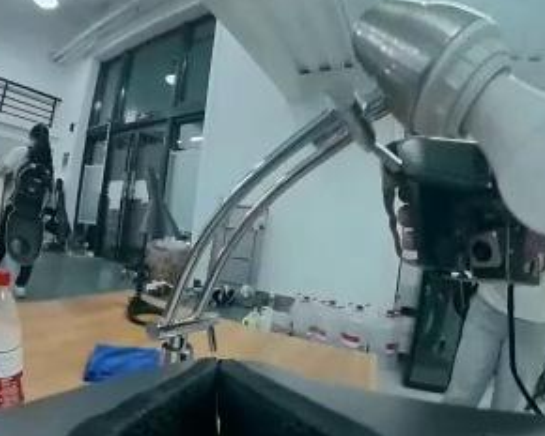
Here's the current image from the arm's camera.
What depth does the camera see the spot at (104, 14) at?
I'd say 388.6 cm.
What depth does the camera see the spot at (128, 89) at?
I'd say 456.6 cm.
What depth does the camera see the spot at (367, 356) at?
I'd say 76.1 cm.
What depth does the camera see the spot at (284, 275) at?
I'd say 298.8 cm.
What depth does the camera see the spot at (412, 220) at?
I'd say 21.7 cm.
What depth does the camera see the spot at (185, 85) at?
I'd say 408.6 cm.
